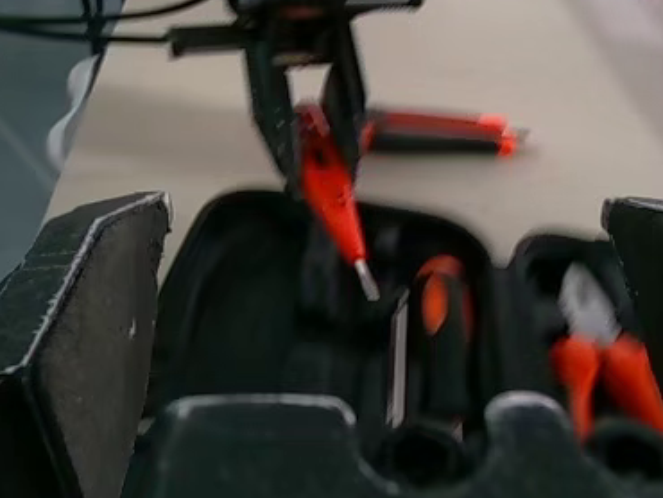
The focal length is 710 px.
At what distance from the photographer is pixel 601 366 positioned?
29.7cm

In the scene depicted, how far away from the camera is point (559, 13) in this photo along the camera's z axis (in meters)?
0.628

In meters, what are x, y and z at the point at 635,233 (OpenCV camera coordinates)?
(0.042, -0.002, 0.096)

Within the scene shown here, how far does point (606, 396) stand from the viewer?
29.2 cm

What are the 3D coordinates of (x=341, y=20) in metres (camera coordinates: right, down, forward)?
(0.004, -0.094, 0.283)

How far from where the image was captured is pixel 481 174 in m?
0.426

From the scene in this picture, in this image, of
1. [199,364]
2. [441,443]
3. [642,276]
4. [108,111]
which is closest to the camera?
[441,443]

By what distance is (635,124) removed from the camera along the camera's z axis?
0.501 meters

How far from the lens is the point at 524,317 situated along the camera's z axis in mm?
306

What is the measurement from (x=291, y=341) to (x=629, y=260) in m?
0.210

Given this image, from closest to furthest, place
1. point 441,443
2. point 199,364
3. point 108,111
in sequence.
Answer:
point 441,443 < point 199,364 < point 108,111

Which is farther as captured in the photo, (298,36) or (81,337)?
(298,36)

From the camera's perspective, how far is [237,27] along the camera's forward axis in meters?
0.297

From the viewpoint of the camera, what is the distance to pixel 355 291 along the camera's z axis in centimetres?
31.5

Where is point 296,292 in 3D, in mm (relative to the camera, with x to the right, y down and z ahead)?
(-15, 18, 309)

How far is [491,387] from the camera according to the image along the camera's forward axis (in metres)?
0.278

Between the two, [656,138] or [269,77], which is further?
[656,138]

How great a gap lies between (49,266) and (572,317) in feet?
0.926

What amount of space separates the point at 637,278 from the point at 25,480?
0.253 feet

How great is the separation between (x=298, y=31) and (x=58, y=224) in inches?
8.77

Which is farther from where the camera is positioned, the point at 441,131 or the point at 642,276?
the point at 441,131

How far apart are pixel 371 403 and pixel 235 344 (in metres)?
0.062

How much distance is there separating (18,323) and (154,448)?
0.020 meters
